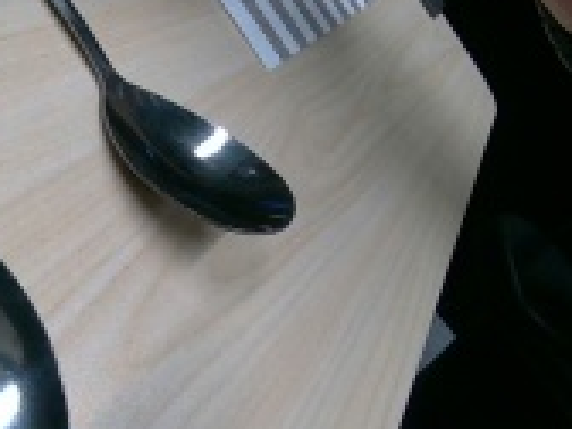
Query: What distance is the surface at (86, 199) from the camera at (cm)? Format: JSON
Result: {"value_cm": 14.6}
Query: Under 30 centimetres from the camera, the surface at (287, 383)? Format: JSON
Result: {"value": true}
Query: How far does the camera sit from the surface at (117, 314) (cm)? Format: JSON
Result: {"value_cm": 13.7}
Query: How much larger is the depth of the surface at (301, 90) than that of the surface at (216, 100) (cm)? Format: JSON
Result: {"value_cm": 5.2}
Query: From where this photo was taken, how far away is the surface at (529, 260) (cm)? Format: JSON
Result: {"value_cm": 42.8}
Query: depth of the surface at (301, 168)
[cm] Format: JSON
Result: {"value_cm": 23.2}
